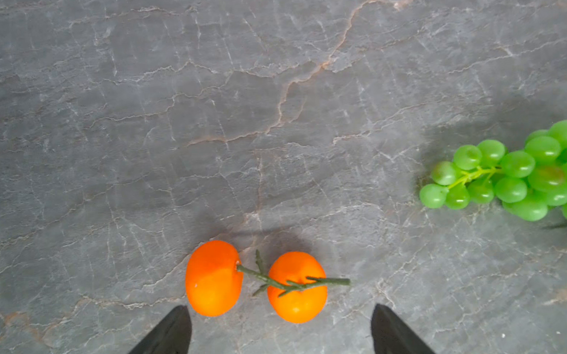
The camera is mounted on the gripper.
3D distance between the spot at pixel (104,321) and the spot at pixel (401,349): 20.2 cm
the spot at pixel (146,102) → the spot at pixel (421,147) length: 24.1 cm
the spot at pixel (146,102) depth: 20.6 cm
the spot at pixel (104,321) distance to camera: 17.7 cm
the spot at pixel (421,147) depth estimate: 21.5 cm
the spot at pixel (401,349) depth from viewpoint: 7.2 cm
